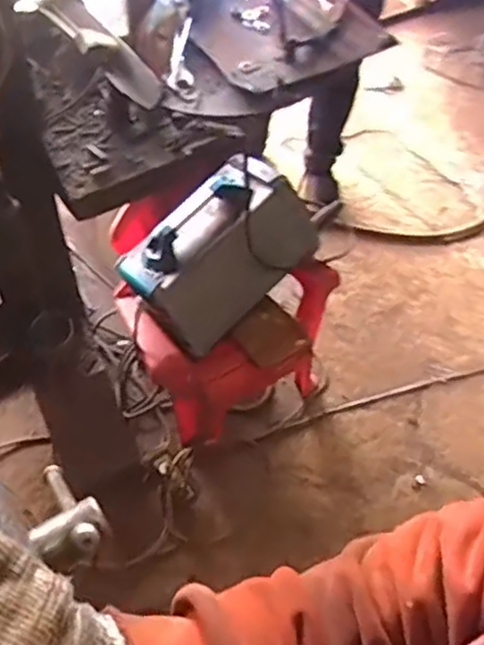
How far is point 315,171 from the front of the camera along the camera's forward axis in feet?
6.148

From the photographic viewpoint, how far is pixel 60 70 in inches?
37.64

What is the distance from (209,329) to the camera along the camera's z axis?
1.344 m

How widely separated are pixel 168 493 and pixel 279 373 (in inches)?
13.16

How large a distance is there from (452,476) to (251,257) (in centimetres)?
63.8

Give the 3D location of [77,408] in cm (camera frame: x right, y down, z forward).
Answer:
(-34.8, 17.9, 139.7)

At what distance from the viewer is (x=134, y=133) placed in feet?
3.237

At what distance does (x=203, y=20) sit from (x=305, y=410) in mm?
879

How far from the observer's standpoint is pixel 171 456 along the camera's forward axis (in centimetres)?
139.6

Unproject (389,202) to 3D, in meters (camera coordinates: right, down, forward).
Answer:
(0.400, -0.337, 1.926)

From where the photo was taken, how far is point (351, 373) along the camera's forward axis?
162.7 cm

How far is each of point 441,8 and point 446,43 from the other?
0.562 ft

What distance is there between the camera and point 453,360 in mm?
1665

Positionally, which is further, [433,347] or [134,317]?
[433,347]

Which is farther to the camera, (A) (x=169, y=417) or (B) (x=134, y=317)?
(A) (x=169, y=417)

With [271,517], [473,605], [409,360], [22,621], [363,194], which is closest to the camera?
[22,621]

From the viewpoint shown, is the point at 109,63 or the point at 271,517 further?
the point at 271,517

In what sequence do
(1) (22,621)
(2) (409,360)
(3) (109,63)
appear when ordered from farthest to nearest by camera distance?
(2) (409,360) > (3) (109,63) > (1) (22,621)

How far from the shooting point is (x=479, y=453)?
1.546 metres

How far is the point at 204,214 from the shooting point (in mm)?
1274

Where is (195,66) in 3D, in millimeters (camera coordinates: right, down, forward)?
(-74, -399, 1029)

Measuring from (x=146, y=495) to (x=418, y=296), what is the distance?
2.766 feet

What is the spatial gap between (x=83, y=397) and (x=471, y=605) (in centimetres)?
114.1
